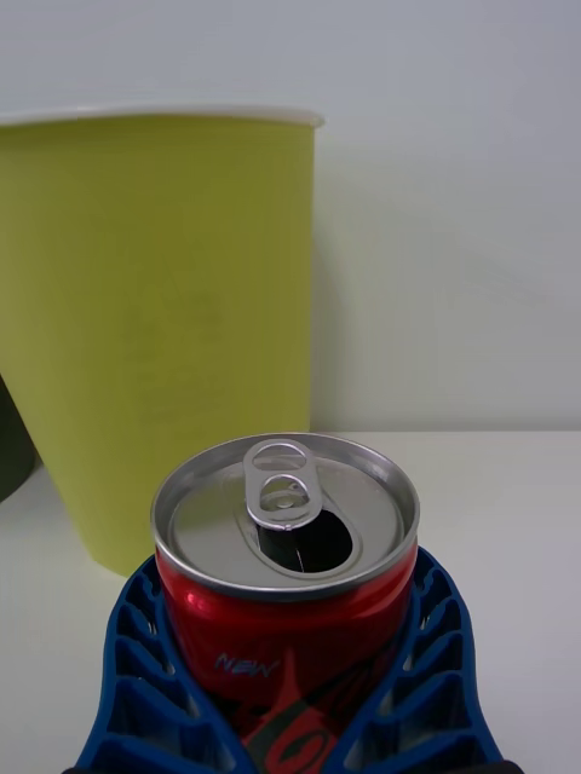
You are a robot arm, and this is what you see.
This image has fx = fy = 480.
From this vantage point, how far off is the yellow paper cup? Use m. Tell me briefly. The yellow paper cup sits 0.189 meters from the camera.
